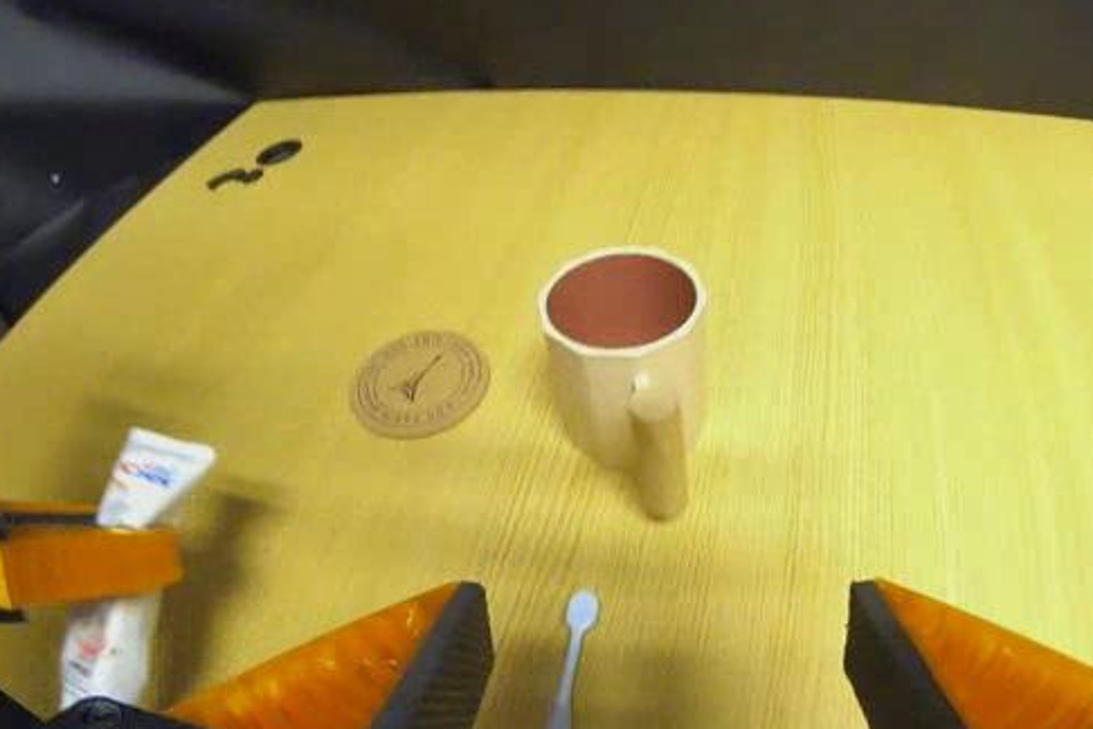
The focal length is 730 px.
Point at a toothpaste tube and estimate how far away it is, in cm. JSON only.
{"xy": [154, 493], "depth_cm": 23.0}
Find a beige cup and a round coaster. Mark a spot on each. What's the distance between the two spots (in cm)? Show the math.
Beige cup: at (624, 302), depth ≈ 36.9 cm
Round coaster: at (423, 376), depth ≈ 42.0 cm
Difference in the image plane ≈ 13.4 cm
Depth difference = 42.0 - 36.9 = 5.1 cm
Total distance = √(difference in the image plane² + depth difference²) = √(13.4² + 5.1²) = 14.3 cm
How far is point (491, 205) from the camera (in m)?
0.571
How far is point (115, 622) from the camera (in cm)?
18.1
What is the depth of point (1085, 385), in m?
0.376
